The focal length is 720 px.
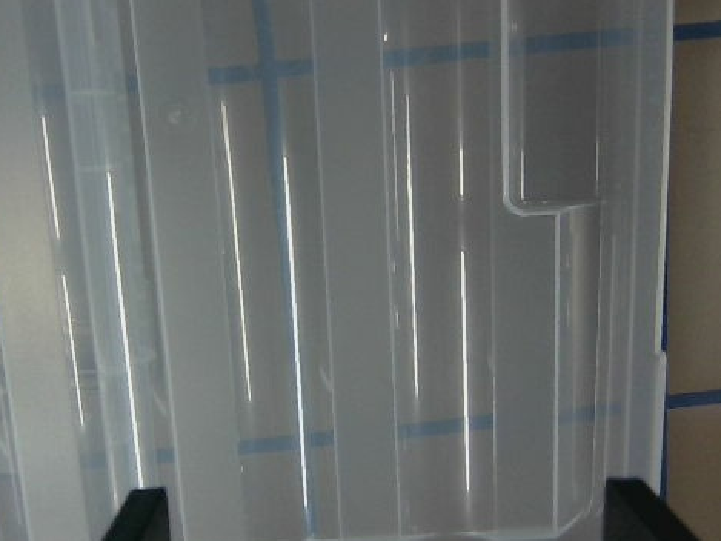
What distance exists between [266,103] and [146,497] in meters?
0.320

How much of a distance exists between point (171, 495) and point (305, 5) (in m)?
0.321

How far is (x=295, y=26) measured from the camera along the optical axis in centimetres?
41.7

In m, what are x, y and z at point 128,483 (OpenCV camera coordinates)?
(-0.151, 0.138, 0.464)

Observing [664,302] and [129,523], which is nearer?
[129,523]

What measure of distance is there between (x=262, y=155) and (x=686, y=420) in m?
0.331

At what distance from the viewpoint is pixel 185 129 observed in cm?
42.2

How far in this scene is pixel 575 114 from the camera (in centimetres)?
44.1

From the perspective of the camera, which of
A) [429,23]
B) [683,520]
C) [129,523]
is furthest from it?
[683,520]

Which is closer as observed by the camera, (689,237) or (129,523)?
(129,523)

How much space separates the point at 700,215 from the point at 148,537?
42.5 centimetres

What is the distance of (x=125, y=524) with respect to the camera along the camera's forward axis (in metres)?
0.129

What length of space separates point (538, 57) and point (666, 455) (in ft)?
0.919

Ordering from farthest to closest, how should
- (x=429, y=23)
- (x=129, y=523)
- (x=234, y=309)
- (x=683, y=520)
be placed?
(x=683, y=520) → (x=234, y=309) → (x=429, y=23) → (x=129, y=523)

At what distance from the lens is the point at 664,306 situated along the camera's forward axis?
0.474 meters

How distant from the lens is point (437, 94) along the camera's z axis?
432 millimetres

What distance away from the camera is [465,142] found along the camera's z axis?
44.0cm

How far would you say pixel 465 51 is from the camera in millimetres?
427

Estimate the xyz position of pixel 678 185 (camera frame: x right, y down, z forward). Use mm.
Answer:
(199, -54, 456)

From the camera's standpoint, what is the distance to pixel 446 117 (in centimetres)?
43.6

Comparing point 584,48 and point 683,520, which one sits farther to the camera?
point 683,520

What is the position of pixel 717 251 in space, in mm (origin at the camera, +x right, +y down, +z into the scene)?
(228, -13, 467)

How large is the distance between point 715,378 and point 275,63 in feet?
1.155
